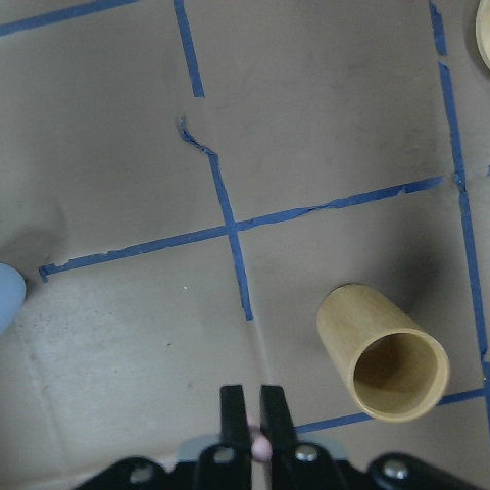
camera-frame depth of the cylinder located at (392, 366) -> Approximately 45.4 centimeters
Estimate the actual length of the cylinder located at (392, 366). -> Approximately 14.1 centimeters
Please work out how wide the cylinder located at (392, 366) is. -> Approximately 7.9 centimeters
